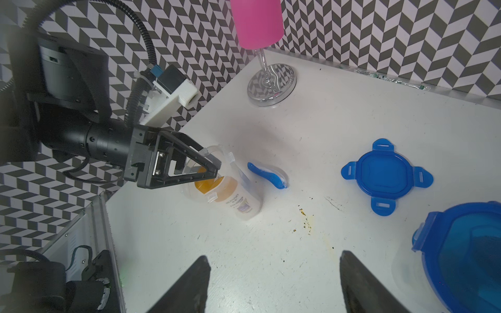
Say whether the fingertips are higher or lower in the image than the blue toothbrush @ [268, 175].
The fingertips are lower in the image.
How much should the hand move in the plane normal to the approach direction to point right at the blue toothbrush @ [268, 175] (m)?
The alignment correction needed for the blue toothbrush @ [268, 175] in the gripper frame is 0.007 meters right and 0.090 meters down.
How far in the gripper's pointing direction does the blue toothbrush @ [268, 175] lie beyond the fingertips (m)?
The along-axis distance from the fingertips to the blue toothbrush @ [268, 175] works out to 0.243 meters.
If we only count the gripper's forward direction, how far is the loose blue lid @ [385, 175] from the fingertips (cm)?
In the gripper's forward direction, the gap from the tips to the loose blue lid @ [385, 175] measures 19.4 centimeters.
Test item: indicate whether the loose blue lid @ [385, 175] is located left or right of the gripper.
To line up with the loose blue lid @ [385, 175], the gripper must shift right.
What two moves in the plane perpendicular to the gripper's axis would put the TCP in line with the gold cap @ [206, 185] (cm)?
The alignment correction needed for the gold cap @ [206, 185] in the tool frame is 8.9 centimeters left and 5.6 centimeters down.
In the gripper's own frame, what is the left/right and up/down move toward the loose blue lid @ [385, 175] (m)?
The sideways and vertical offset from the gripper's axis to the loose blue lid @ [385, 175] is 0.200 meters right and 0.060 meters down.
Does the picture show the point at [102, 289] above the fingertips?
No.
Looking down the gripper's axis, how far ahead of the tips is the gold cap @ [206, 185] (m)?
The approach depth from the fingertips to the gold cap @ [206, 185] is about 0.156 meters.
